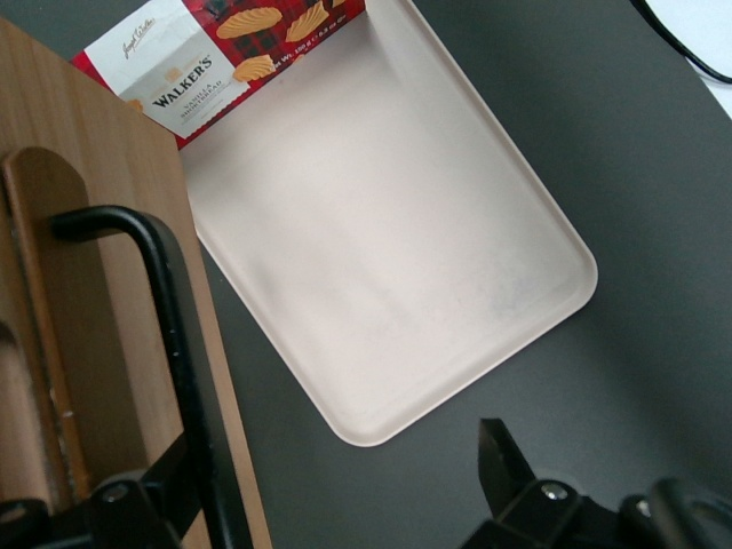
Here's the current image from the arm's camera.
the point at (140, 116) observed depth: 8.5 in
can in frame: No
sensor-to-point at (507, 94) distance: 15.0 in
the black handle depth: 4.7 in
